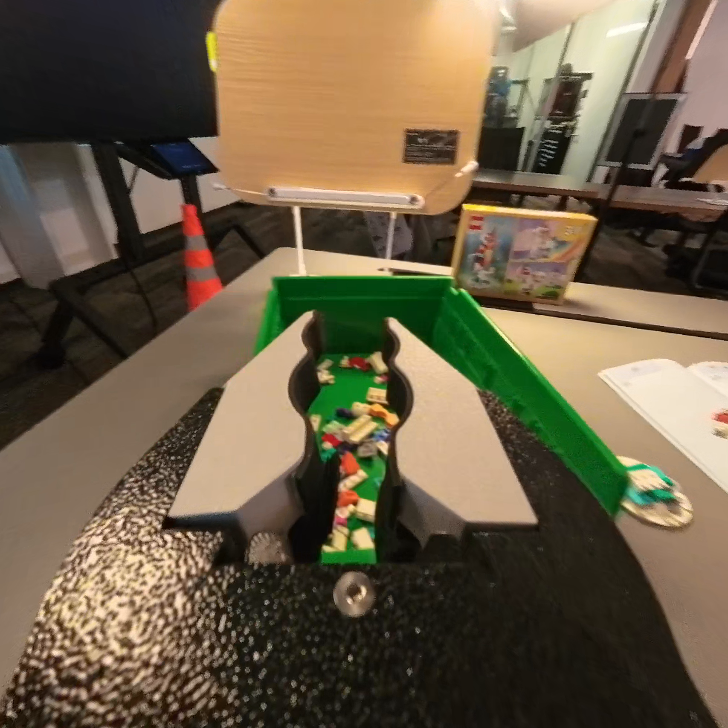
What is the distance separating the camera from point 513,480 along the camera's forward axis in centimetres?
7.2

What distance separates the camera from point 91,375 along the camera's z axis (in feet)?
4.857

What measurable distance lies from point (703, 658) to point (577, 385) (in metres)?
0.262

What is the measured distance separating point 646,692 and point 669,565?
0.974 ft

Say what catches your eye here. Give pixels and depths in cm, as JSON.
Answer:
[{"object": "green tray", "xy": [517, 371], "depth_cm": 27.7}]

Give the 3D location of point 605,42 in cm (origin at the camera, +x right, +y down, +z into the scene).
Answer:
(317.2, -424.2, 452.0)

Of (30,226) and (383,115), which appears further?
(30,226)

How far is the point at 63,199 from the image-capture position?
2.018m

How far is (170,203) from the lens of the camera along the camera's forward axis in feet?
10.107

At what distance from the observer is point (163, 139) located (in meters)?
1.309

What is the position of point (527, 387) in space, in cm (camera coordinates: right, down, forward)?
(12.4, 1.7, 26.6)

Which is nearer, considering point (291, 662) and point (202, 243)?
point (291, 662)

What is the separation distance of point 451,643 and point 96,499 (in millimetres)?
317

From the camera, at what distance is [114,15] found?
3.443 ft

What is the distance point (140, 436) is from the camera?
314mm

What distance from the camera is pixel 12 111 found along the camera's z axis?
84.1 cm

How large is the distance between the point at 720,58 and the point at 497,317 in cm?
707.7

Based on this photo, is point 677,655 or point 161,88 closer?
point 677,655
